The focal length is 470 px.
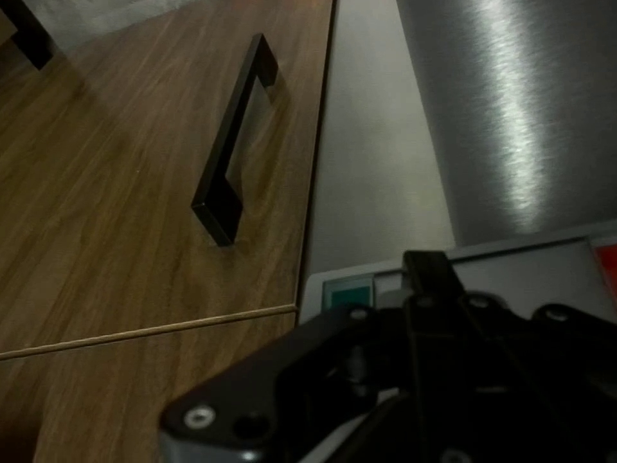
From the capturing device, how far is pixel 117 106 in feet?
1.673

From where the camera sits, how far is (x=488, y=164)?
22.2cm

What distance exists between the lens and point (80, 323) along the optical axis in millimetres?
283

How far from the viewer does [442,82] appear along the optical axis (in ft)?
0.941

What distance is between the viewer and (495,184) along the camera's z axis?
0.692 ft

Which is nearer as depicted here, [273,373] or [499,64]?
[273,373]

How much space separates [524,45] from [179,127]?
284 millimetres

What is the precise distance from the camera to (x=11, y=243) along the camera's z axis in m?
0.384

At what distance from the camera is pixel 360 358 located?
0.386ft

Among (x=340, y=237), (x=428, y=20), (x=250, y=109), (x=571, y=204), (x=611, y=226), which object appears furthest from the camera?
(x=250, y=109)

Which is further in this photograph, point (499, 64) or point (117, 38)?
point (117, 38)

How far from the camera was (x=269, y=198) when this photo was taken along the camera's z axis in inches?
11.88

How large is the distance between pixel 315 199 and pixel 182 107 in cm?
25.0

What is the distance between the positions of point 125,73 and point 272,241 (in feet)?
1.373

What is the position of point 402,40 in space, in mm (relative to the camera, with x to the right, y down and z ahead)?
(69, -141, 345)

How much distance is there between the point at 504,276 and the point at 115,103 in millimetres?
472

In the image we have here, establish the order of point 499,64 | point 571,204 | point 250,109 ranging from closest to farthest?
point 571,204 < point 499,64 < point 250,109

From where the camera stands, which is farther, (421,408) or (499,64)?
(499,64)

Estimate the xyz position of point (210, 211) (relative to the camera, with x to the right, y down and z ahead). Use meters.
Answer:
(-0.054, -0.011, 0.267)

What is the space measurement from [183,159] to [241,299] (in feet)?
0.557

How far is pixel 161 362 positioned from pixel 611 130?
0.240m

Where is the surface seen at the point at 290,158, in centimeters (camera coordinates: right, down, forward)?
(-1.2, -5.0, 32.5)

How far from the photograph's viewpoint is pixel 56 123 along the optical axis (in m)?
0.543
